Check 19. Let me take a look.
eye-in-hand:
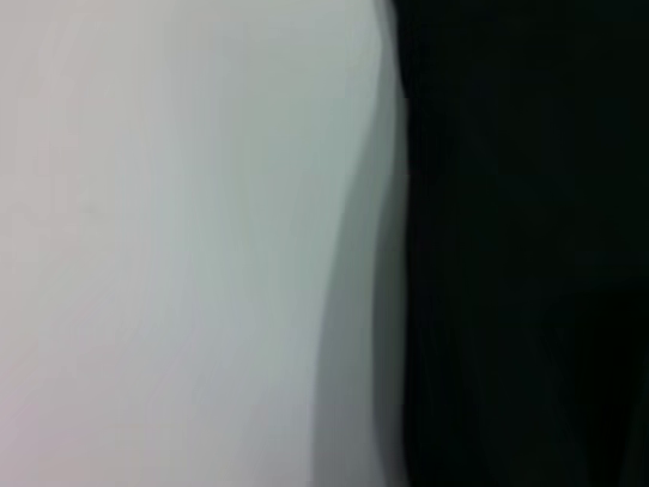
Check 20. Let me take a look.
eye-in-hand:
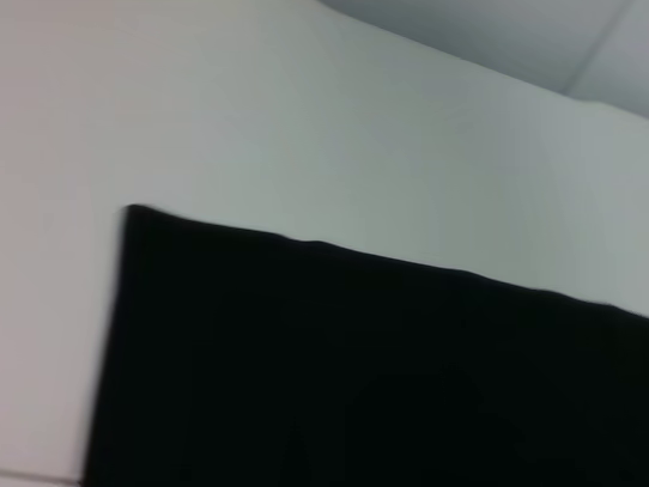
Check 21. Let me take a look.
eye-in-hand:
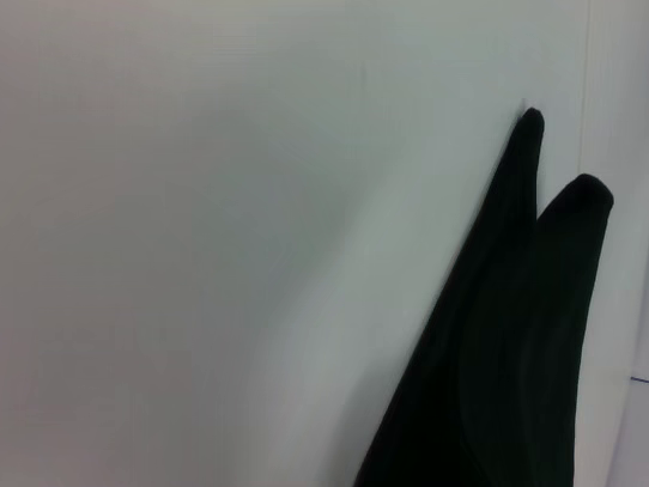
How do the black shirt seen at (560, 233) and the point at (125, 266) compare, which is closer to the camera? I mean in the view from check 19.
The point at (125, 266)
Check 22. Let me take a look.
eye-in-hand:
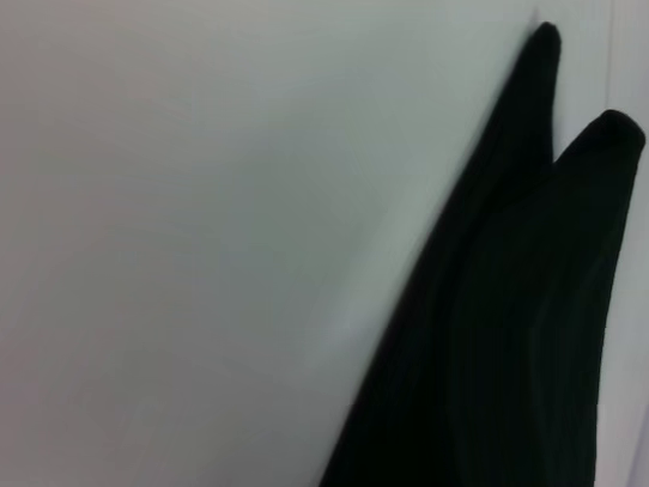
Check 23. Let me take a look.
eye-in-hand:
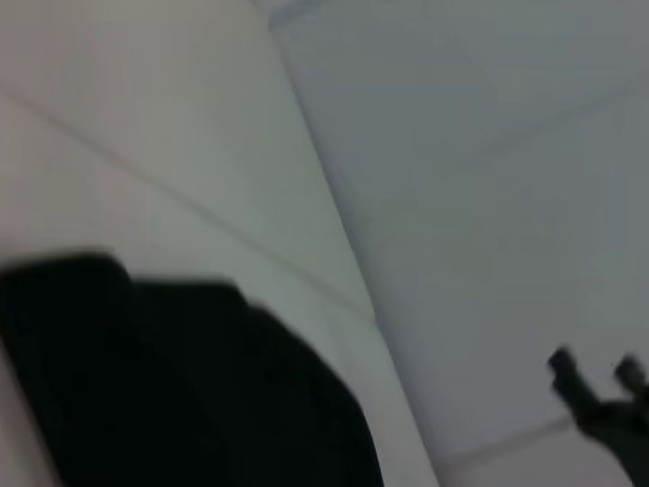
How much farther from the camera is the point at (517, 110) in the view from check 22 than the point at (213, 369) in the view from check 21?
9.8 centimetres
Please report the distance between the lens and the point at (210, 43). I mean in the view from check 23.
77.2 centimetres
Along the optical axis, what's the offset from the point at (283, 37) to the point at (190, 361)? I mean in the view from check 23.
-71.1 centimetres
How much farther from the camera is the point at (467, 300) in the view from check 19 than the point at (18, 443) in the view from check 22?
14.9 centimetres
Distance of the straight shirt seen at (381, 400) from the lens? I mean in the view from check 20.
36.5 centimetres
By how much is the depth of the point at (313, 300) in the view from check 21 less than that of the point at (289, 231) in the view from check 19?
4.8 centimetres
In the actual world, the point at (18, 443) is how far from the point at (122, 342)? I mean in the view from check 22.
1.7 centimetres
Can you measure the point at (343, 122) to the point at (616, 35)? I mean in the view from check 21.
38.0 centimetres
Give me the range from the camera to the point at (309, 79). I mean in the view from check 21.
13.4 centimetres
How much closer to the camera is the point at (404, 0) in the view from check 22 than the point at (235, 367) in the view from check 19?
3.3 centimetres
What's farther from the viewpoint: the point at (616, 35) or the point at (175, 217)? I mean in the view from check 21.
The point at (616, 35)
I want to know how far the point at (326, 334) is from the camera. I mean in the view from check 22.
14.3 centimetres
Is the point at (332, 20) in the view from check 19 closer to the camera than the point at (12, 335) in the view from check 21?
No
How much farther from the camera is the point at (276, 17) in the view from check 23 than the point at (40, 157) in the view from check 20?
72.8 centimetres
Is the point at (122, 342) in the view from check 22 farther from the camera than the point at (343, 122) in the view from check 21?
No
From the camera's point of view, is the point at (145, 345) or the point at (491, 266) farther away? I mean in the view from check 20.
The point at (491, 266)
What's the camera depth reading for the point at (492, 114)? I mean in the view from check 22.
21.1 centimetres
